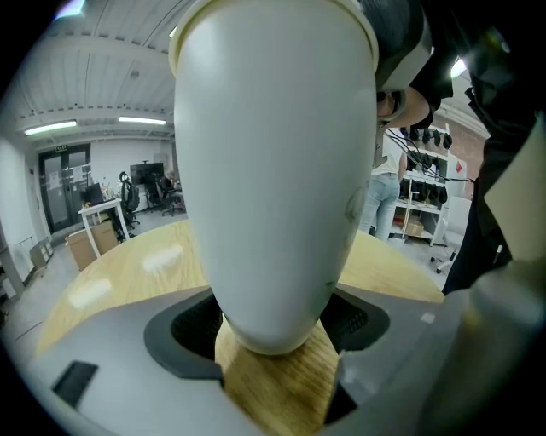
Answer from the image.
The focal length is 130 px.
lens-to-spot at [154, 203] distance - 3.7 m.
